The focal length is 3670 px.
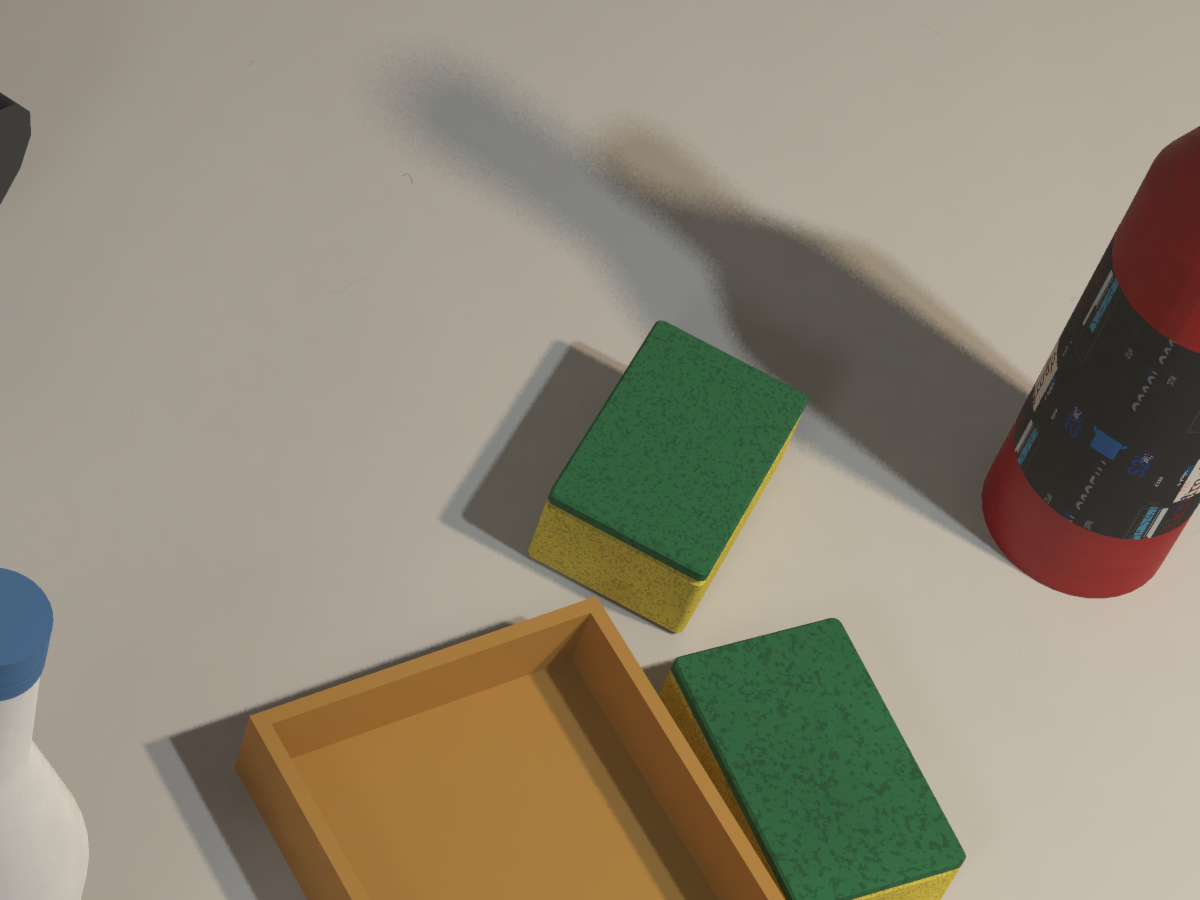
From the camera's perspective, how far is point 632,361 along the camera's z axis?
1372 mm

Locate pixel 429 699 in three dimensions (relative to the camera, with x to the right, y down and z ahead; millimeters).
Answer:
(-60, 88, 1297)

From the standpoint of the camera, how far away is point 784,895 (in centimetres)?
126.7

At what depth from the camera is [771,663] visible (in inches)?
51.82

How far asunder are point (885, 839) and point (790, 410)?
0.179 m

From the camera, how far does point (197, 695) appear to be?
4.226ft

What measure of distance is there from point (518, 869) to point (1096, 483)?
0.263m

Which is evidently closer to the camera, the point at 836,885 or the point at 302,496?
the point at 836,885

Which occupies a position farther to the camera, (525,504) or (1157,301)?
(525,504)

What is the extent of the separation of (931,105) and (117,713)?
1.553 ft

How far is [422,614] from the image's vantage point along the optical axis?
1331 mm

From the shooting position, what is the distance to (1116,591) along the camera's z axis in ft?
4.618

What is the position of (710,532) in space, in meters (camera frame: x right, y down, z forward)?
(0.040, 0.030, 1.332)

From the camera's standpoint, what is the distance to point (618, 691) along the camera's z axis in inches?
51.40

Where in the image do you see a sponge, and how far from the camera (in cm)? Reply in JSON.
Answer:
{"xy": [667, 476], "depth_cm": 134.3}

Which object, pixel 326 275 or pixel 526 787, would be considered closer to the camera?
pixel 526 787

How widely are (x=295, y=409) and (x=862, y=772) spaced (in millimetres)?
255

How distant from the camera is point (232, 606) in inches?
51.73
